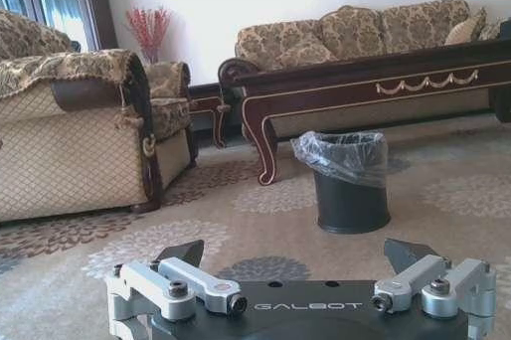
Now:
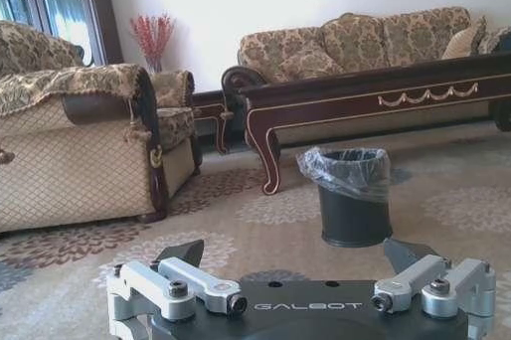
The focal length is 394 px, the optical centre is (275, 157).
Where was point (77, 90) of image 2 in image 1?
[66, 76]
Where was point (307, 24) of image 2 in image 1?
[305, 16]
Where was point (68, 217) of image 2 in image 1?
[59, 207]
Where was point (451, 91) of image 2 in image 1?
[451, 79]
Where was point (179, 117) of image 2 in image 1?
[173, 107]
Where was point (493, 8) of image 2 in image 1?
[493, 0]
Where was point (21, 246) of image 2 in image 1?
[11, 236]
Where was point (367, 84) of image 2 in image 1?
[365, 71]
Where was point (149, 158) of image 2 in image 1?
[142, 146]
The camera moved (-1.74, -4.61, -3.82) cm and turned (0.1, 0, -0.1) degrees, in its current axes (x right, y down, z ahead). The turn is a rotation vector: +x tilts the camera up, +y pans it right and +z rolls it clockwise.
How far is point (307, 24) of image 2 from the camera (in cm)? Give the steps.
Match in image 1: (305, 16)
Lens distortion: small
Without the rotation = (305, 16) rotated by (-0.1, 0, 0.1) degrees = (305, 17)
Parallax in y = 17 - 24 = -7 px, too small to triangulate
Depth by eye: about 373.5 cm
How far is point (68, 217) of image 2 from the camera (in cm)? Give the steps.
Match in image 1: (59, 207)
Lens distortion: small
Without the rotation = (59, 207) rotated by (-0.1, 0, 0.1) degrees = (59, 207)
Parallax in y = 207 - 217 = -10 px
Pixels from centre = 207 - 157 = 50 px
Depth = (focal length * move down - pixels from centre * move ahead) / parallax = (394 * (-4.61) - 50 * (-3.82)) / (-10) = (-1816.34 - (-191)) / (-10) = -1625.34 / (-10) = 162.5 cm
